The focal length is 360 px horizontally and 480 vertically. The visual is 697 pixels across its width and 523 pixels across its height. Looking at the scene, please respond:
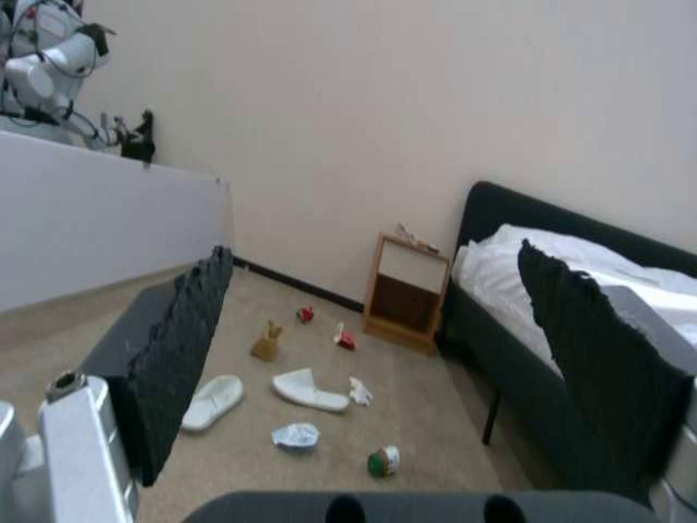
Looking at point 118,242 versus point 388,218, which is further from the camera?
point 388,218

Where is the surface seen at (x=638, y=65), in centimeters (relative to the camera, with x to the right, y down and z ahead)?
(174.8, -90.0, 212.7)

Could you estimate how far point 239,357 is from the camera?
1.33 meters

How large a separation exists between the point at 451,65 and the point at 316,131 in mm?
913

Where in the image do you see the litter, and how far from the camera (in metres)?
(294,436), 0.974 metres

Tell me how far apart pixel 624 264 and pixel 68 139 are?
2.83 meters

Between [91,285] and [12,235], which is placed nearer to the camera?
[12,235]

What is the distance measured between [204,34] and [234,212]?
0.90 metres

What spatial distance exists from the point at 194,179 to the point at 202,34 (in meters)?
0.89

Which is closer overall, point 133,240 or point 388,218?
point 133,240

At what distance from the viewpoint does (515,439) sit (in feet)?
4.71

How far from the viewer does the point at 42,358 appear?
971 mm

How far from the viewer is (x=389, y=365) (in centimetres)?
173.5

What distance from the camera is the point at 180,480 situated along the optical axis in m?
0.76

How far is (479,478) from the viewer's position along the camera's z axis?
1.13m

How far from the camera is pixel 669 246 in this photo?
224.7 cm

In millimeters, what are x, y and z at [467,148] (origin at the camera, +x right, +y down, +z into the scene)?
(753, -554, 2264)

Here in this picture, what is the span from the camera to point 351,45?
225.4 cm
